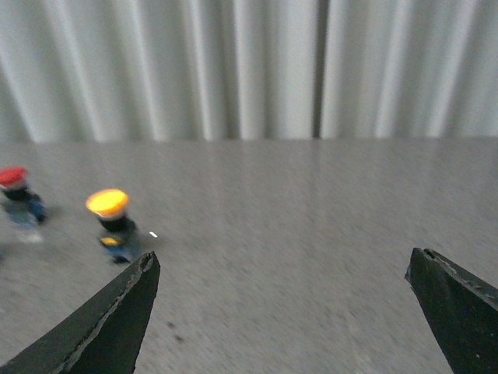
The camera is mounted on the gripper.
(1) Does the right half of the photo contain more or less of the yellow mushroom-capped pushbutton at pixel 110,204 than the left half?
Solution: less
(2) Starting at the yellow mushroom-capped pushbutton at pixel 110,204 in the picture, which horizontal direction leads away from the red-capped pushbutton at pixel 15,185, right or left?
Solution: right
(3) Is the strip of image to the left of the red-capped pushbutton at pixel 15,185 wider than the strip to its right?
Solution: no
